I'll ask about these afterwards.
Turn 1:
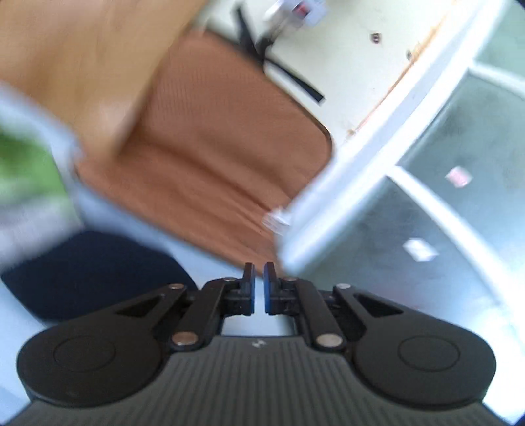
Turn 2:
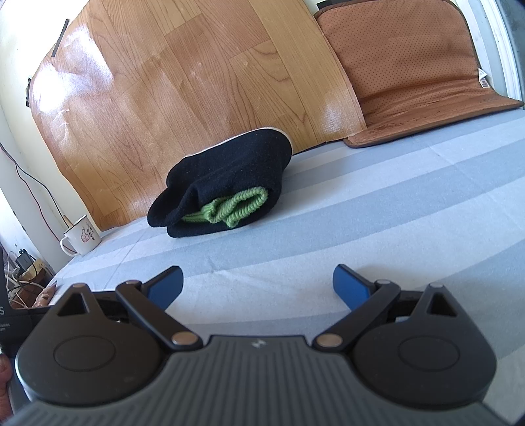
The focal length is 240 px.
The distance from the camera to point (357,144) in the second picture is 31.9 cm.
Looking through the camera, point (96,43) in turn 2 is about 33.5 cm away.
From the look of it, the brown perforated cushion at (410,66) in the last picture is 29.1 cm from the camera.
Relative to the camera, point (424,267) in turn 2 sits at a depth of 12.0 cm.
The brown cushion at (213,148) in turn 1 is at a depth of 30.5 cm.
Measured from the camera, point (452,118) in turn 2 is 25.0 cm away.
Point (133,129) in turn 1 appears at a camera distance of 26.5 cm.
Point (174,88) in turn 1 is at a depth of 25.3 cm.
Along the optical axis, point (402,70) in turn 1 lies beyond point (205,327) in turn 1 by 23.7 cm.
